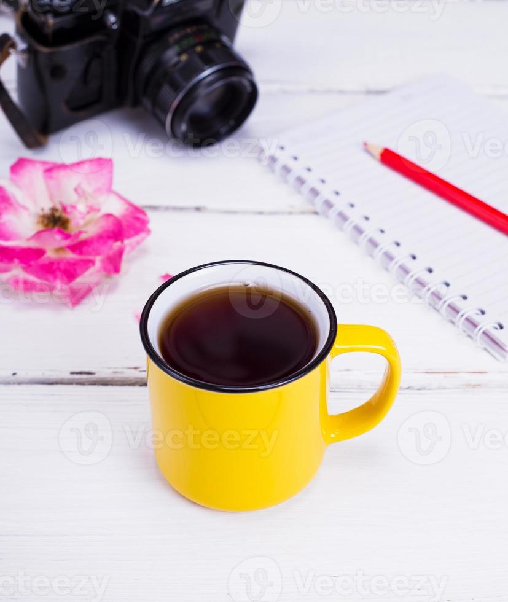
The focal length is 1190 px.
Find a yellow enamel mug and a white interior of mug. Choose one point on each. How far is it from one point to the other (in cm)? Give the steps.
Yellow enamel mug: at (260, 416), depth ≈ 48.6 cm
White interior of mug: at (239, 278), depth ≈ 53.8 cm
Offset across the image ≈ 5.8 cm
Depth offset = 53.8 - 48.6 = 5.2 cm
Total distance = √(offset across the image² + depth offset²) = √(5.8² + 5.2²) = 7.8 cm
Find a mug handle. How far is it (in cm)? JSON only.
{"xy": [380, 397], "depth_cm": 52.5}
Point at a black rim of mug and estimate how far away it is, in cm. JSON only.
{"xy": [231, 388], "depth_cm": 47.4}
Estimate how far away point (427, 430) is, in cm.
57.6
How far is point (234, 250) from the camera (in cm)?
68.2
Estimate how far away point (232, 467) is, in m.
0.505
